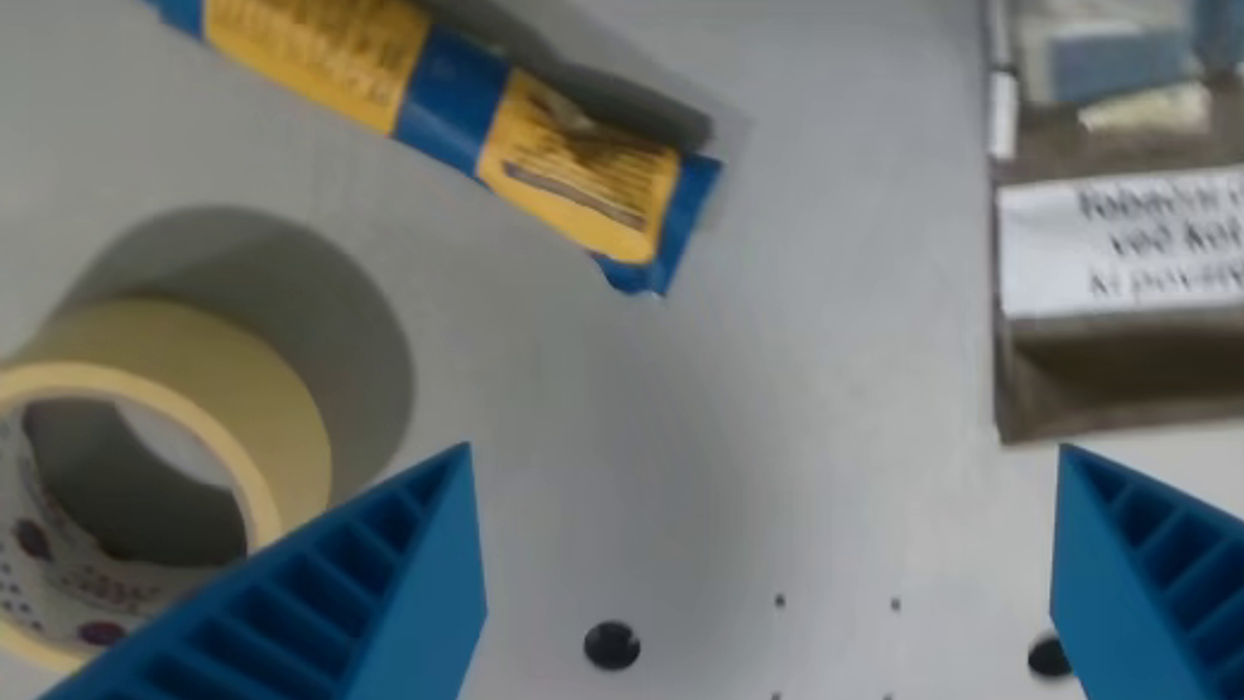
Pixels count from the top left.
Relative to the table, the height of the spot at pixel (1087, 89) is 19 millimetres.
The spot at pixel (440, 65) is 30 millimetres above the table.
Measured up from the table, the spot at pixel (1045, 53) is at 24 millimetres.
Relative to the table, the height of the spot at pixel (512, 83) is 24 millimetres.
